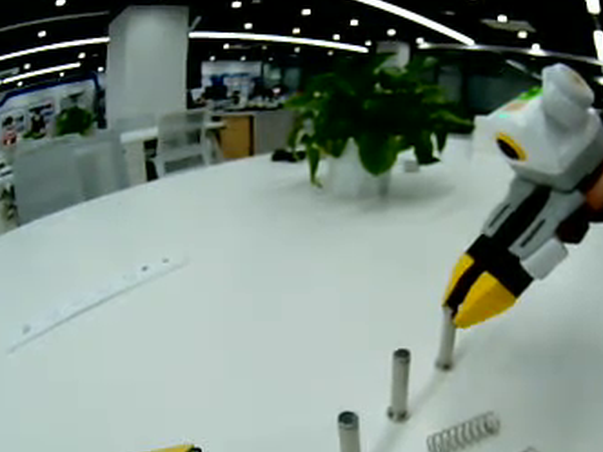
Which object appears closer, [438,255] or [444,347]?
[444,347]

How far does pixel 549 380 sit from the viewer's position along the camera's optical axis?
252mm

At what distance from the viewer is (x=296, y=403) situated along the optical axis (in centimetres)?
27.0

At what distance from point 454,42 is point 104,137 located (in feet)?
19.129

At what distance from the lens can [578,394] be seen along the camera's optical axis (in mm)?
228

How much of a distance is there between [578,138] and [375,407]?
0.799 feet

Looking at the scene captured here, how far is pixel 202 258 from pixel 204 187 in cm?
45.2

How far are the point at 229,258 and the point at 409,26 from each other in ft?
20.666

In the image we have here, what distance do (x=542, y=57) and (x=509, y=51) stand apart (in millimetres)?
555

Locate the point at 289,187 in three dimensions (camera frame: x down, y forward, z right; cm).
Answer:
(-8.7, 88.5, -2.9)

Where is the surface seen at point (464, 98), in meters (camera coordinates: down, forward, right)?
(-2.004, 5.256, 2.345)

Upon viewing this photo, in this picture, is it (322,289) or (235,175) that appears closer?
(322,289)

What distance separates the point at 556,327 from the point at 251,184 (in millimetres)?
759

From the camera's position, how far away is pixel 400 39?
18.994 ft

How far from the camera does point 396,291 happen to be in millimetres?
421

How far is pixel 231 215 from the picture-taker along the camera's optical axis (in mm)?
719

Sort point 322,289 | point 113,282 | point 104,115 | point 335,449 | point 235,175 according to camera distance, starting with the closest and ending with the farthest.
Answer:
point 335,449, point 322,289, point 113,282, point 235,175, point 104,115

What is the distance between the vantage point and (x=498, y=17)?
15.797 ft

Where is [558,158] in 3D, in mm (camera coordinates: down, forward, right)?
(-50, 211, 166)

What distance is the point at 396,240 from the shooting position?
1.849 feet

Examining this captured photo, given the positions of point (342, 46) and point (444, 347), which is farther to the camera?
point (342, 46)

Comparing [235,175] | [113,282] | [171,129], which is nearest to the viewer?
[113,282]

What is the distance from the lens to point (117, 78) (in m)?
4.928
